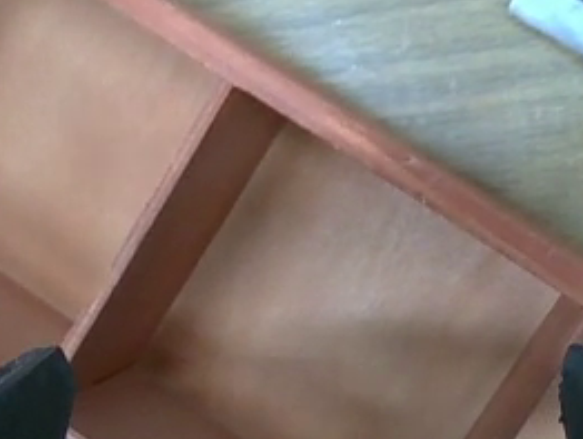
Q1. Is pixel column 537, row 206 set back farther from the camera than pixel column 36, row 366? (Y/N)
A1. Y.

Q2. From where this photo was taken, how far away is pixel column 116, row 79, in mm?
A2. Around 229 mm.

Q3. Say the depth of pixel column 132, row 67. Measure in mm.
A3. Around 228 mm.

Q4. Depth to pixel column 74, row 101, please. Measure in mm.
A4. Around 232 mm.

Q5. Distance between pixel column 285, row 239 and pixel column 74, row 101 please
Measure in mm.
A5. Around 67 mm.

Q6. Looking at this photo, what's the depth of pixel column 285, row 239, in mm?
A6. Around 219 mm.

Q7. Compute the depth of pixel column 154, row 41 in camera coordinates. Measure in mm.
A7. Around 226 mm.

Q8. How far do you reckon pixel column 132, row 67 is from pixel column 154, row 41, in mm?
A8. Around 9 mm.

